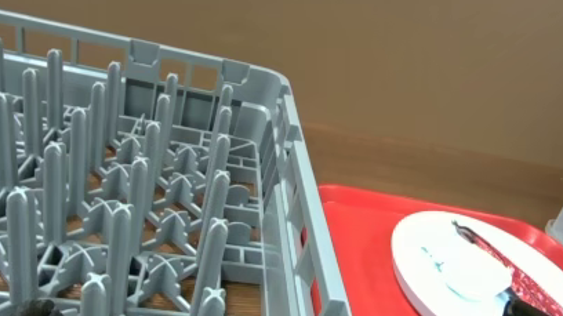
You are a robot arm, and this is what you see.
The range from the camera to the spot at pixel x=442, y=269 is 39.3 cm.
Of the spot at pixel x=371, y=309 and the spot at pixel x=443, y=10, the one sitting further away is the spot at pixel x=443, y=10.
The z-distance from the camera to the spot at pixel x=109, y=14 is 54.4 cm.
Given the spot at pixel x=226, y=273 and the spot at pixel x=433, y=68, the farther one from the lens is the spot at pixel x=433, y=68.
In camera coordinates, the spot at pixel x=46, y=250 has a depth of 29.6 cm.
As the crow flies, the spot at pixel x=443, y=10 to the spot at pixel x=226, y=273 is 45.0 cm.
